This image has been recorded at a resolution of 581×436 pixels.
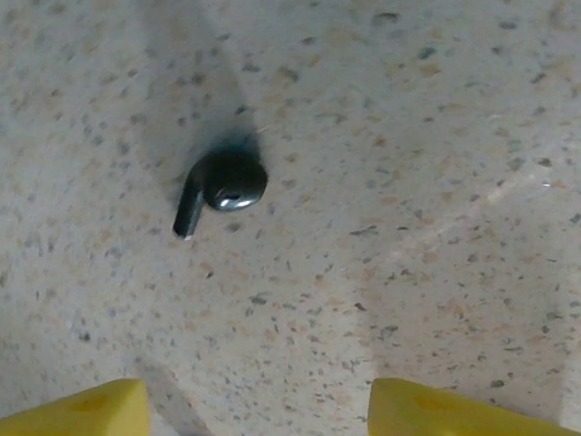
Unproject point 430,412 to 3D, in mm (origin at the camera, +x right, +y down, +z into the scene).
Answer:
(21, 29, 76)

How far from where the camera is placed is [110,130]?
122 millimetres

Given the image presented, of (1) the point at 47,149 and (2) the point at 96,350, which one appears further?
(2) the point at 96,350

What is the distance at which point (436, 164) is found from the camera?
0.113 meters

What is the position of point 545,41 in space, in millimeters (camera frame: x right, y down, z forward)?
(47, -33, 95)

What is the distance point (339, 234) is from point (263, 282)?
28 mm

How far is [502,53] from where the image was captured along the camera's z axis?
9.8 cm

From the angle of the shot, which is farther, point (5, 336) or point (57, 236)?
point (5, 336)

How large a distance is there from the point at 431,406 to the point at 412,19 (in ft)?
0.229

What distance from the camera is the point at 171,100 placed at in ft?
0.375

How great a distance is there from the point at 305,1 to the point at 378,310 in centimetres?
8.4

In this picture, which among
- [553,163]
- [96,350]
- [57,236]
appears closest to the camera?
[553,163]

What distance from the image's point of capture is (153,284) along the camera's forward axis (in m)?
0.151

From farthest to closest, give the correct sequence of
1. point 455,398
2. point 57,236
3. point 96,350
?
point 96,350 > point 57,236 > point 455,398

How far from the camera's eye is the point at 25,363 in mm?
189

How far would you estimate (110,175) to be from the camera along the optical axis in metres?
0.129

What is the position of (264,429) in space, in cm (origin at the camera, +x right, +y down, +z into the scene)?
(-1.0, 7.9, 18.5)

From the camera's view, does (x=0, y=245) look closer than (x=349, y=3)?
No

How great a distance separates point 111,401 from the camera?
3.03 inches

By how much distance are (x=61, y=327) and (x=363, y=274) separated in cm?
11.1

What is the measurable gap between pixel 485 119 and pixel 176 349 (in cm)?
12.0

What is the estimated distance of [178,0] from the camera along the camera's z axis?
101 millimetres

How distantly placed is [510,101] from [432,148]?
0.018m
